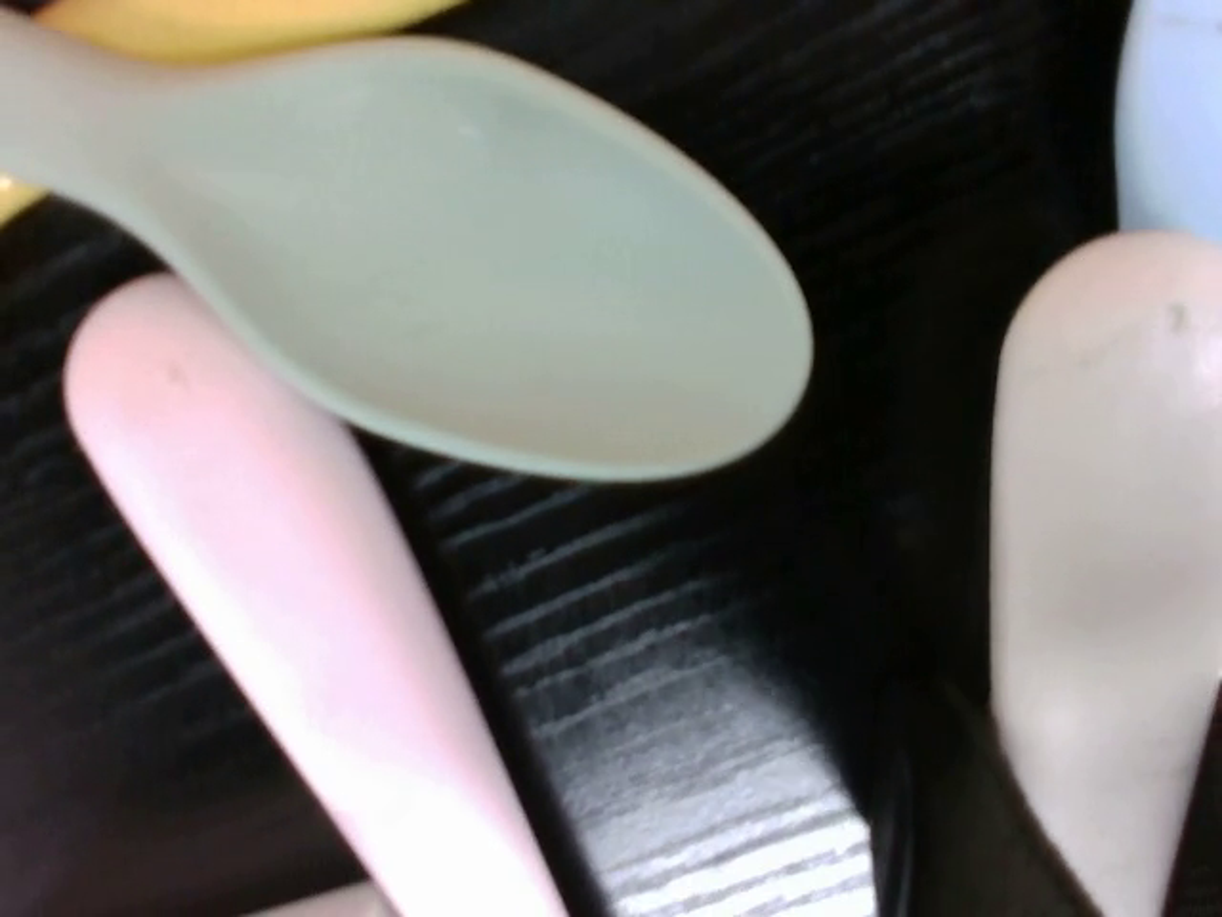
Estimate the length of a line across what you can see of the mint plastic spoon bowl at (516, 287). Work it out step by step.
Real size ≈ 3.3 cm
Opposite edges: (344, 418), (447, 40)
Size in pixels = sqrt((447 - 344)^2 + (418 - 40)^2) = 392 px
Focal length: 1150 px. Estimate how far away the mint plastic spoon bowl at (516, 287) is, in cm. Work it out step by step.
Distance = focal length * real size / size in pixels = 1150 * 3.3 / 392 = 9.7 cm
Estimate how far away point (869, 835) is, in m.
0.120
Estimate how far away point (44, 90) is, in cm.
9.4
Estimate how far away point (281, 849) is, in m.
0.123
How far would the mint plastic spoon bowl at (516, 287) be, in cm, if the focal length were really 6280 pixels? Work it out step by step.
Distance = focal length * real size / size in pixels = 6280 * 3.3 / 392 = 52.9 cm
